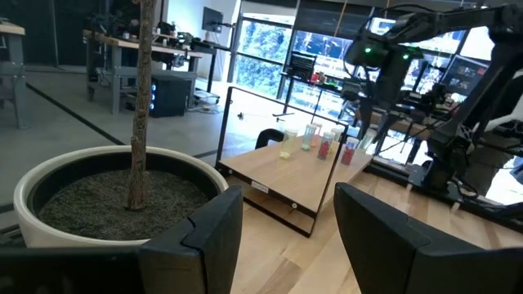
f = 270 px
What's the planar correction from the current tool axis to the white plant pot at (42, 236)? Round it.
Left 12 centimetres / down 3 centimetres
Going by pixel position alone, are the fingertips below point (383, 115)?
Yes
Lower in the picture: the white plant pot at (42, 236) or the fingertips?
The white plant pot at (42, 236)
